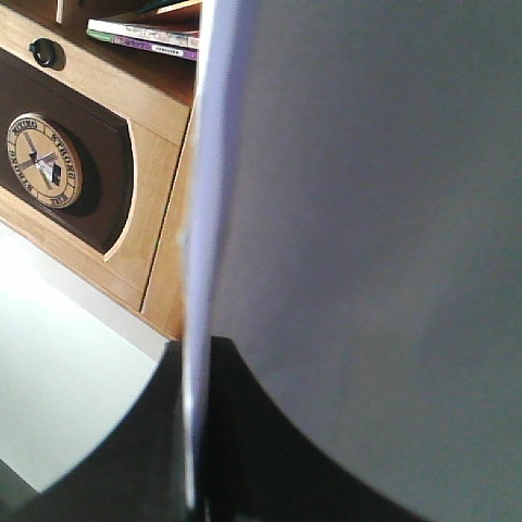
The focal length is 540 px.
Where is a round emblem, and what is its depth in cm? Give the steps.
Location: (42, 157)
Edge pixels: (21, 114), (67, 206)
Apparent span = √((67 - 21)² + (206 - 114)²) = 103 px
True span ≈ 15.9 cm
Distance = focal length × true span / apparent span = 540 × 15.9 / 103 = 83.4 cm
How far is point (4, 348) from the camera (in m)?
1.264
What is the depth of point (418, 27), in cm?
25.5
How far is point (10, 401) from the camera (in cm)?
138.6
